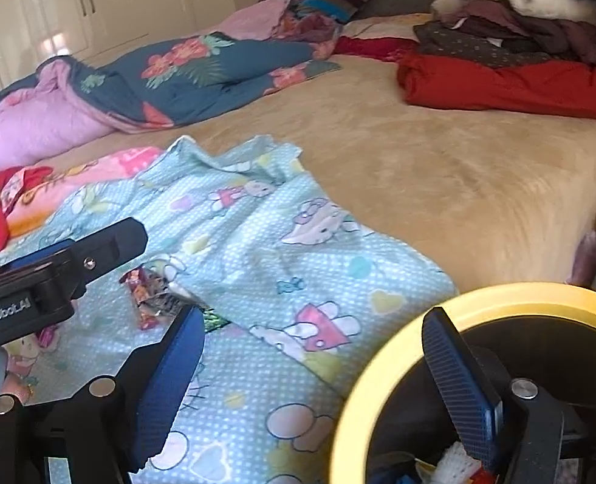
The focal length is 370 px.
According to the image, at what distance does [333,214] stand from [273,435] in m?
0.24

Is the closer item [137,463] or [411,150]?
[137,463]

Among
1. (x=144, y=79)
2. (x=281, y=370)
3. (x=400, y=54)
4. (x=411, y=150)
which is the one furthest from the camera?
(x=400, y=54)

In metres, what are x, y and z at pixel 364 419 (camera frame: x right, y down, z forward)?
(0.040, 0.112, 0.213)

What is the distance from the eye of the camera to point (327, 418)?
26.0 cm

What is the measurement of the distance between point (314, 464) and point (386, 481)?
5.46 inches

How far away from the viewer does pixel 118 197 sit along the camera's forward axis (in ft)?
1.80

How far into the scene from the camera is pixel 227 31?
48.46 inches

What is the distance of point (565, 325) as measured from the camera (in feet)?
0.79

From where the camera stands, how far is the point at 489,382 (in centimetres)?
7.9

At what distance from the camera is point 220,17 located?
8.733 ft

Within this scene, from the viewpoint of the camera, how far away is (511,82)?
583 mm

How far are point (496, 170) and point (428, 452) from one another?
37.4cm

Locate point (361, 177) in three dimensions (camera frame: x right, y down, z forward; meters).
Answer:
(0.089, -0.090, 0.512)

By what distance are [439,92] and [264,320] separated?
576mm

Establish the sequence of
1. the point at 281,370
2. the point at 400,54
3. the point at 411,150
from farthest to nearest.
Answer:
the point at 400,54, the point at 411,150, the point at 281,370

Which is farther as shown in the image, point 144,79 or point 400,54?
point 400,54

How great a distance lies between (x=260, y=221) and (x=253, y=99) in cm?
65.2

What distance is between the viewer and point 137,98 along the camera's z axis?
93.9cm

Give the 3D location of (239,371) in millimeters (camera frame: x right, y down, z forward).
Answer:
(-48, 106, 291)

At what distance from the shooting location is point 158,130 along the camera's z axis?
931mm

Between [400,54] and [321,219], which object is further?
[400,54]

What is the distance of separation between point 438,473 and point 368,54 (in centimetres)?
124.2
